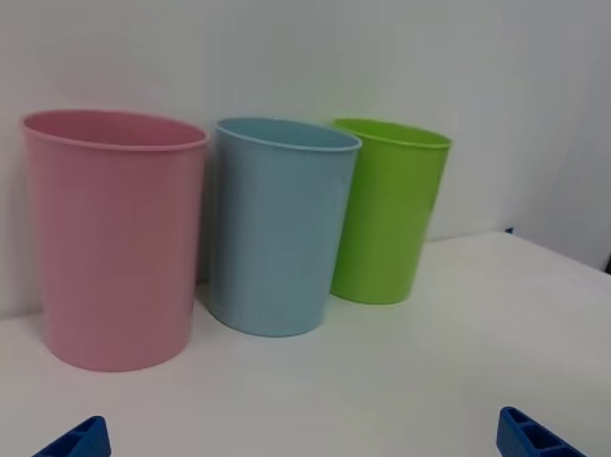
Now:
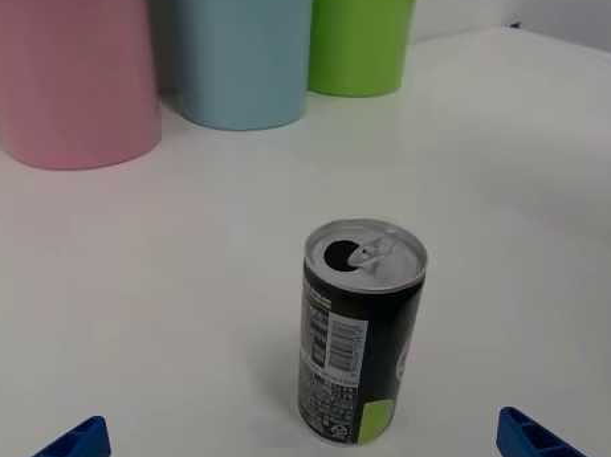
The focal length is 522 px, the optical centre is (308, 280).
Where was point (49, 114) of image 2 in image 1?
[97, 324]
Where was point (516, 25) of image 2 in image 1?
[510, 230]
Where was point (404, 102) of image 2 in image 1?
[416, 312]
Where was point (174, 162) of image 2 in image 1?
[203, 369]
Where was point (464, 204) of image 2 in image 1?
[476, 445]
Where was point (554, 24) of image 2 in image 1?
[545, 227]
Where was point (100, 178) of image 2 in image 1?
[132, 383]
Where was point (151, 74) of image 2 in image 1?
[193, 287]
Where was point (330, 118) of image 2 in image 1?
[348, 327]
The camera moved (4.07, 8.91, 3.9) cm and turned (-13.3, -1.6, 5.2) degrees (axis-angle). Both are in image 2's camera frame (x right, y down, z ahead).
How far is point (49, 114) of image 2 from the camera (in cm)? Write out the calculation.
Match in image 1: (97, 324)
Lens distortion: small
Corrected for the turn = (97, 324) rotated by (13.3, 1.6, -5.2) degrees = (112, 221)
Disparity in y = 221 - 114 = 107 px
Pixels from centre = 221 - 280 = -59 px
Depth = (focal length * move down - pixels from centre * move ahead) / disparity = (522 * 8.91 - (-59) * 3.9) / 107 = (4651.02 - (-230.1)) / 107 = 4881.12 / 107 = 45.6 cm
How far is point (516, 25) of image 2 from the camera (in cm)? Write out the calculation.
Match in image 1: (510, 230)
Lens distortion: small
Corrected for the turn = (510, 230) rotated by (13.3, 1.6, -5.2) degrees = (527, 81)
Disparity in y = 81 - 25 = 56 px
Pixels from centre = 81 - 280 = -199 px
Depth = (focal length * move down - pixels from centre * move ahead) / disparity = (522 * 8.91 - (-199) * 3.9) / 56 = (4651.02 - (-776.1)) / 56 = 5427.12 / 56 = 96.9 cm
